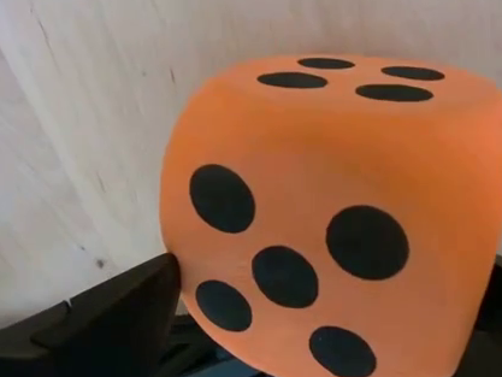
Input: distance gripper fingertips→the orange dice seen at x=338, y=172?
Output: About 4.2 centimetres.
